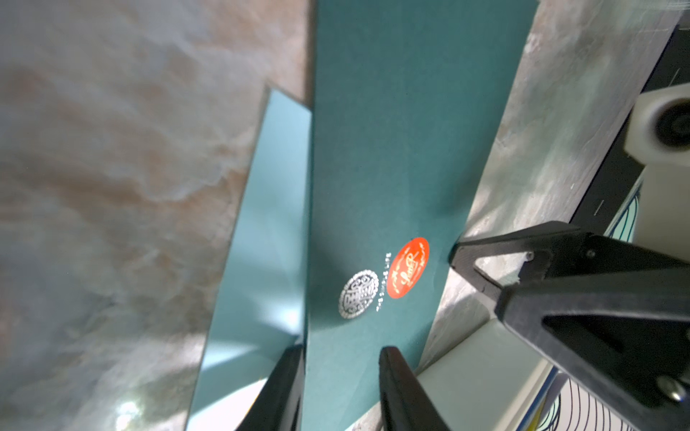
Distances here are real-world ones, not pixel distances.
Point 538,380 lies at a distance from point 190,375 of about 271 millimeters.
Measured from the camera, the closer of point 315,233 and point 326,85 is point 326,85.
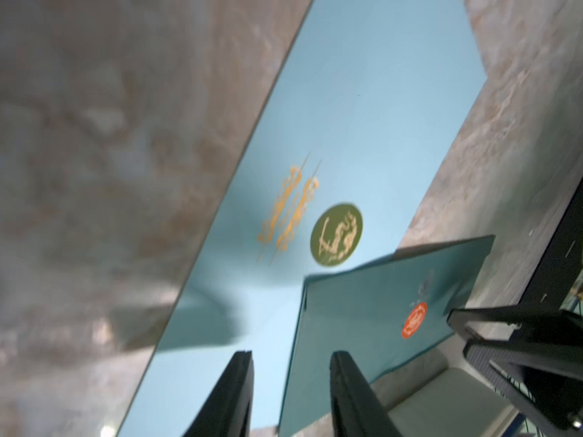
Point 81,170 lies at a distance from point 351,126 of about 91 millimeters.
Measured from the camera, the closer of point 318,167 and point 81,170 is point 81,170.
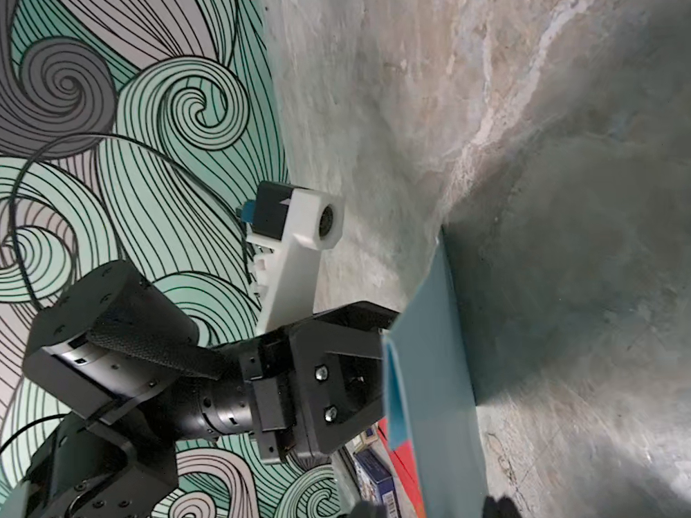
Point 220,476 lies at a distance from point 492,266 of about 741 millimeters.
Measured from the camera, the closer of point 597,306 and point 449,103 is point 597,306.
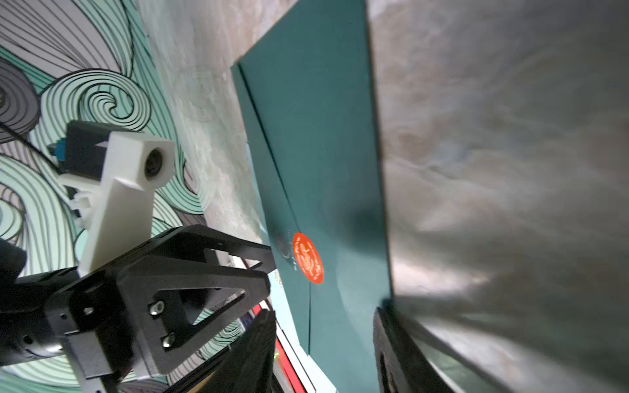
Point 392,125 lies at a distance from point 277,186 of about 90 millimeters.
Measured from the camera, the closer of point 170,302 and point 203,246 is point 170,302.
